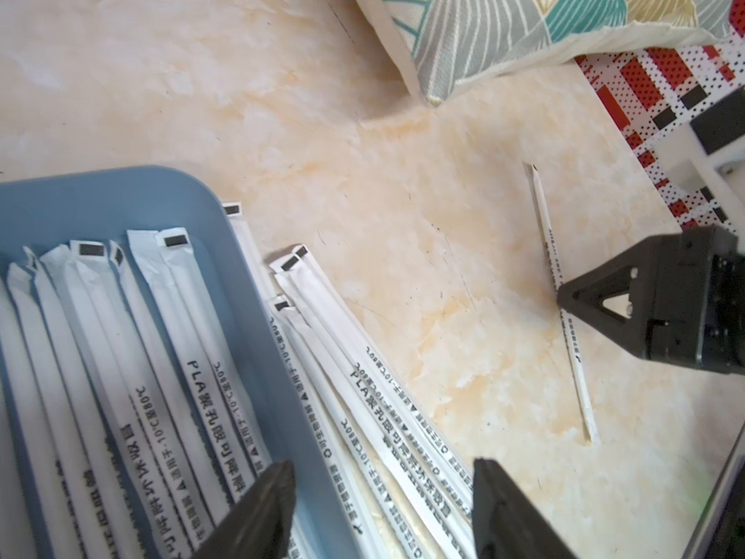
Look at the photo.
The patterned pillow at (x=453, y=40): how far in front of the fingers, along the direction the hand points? About 13.9 cm.
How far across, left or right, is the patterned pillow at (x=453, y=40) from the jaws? Right 3.7 cm.
